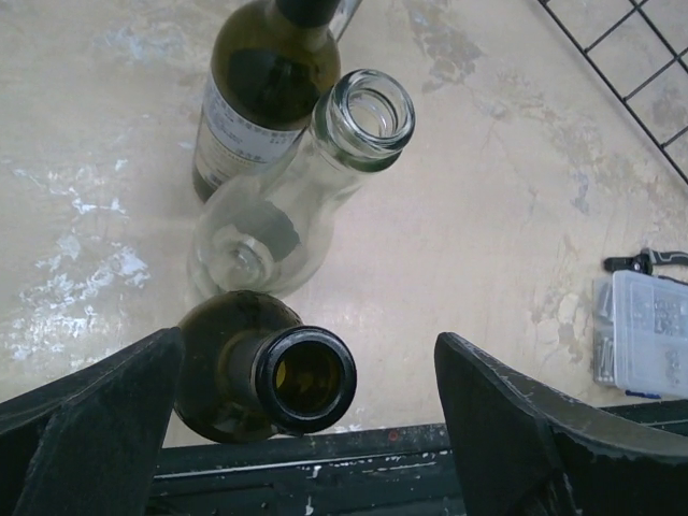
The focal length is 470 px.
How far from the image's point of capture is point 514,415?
3.32 inches

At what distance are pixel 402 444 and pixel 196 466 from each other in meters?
0.191

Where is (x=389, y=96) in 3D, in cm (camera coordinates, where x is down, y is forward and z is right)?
(-5.1, 14.6, 1.4)

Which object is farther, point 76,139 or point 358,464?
point 358,464

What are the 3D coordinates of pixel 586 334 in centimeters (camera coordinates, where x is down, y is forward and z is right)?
(9.1, 55.5, 28.7)

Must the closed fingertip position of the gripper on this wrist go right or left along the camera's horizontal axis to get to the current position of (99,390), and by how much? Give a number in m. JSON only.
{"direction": "left", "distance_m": 0.037}

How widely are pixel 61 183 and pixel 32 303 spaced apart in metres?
0.101

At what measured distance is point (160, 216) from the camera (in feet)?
1.321

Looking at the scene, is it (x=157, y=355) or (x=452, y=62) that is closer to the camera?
(x=157, y=355)

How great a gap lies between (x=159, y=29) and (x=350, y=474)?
45.3 cm

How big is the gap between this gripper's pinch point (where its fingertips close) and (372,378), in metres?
0.314

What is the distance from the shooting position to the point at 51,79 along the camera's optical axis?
1.280 ft

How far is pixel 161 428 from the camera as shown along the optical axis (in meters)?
0.122

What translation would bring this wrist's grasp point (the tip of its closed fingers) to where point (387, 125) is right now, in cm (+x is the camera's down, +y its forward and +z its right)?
(-6.7, 0.0, 2.5)

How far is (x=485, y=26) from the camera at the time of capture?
1.958 feet

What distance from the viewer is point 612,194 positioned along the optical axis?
0.621 metres

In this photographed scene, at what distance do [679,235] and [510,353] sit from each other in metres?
0.347

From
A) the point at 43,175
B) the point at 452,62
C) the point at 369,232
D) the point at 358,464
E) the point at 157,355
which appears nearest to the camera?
the point at 157,355

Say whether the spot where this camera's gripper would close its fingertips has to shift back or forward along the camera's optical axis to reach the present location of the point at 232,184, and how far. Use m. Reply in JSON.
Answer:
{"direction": "forward", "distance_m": 0.096}

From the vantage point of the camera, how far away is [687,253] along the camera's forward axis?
65.2cm

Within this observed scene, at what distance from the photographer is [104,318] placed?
0.370 metres

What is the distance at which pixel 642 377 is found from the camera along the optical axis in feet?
1.703

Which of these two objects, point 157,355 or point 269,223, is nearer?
point 157,355

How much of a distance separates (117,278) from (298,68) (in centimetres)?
24.4

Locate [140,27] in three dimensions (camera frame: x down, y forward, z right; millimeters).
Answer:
(-217, 429, -192)

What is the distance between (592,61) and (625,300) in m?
0.348

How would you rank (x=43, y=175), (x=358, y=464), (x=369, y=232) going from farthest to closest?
1. (x=369, y=232)
2. (x=358, y=464)
3. (x=43, y=175)
